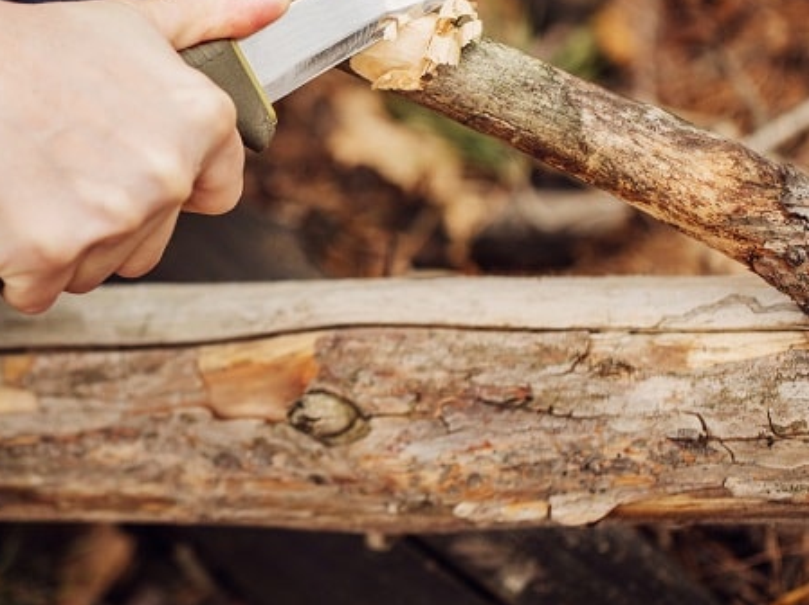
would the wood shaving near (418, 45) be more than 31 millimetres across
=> no
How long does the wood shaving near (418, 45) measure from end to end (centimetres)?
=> 3.9 centimetres
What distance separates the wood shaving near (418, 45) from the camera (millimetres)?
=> 385 millimetres
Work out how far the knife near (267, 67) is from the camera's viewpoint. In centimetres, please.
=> 37.8 centimetres
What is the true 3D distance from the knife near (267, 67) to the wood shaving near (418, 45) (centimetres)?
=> 4.6 centimetres
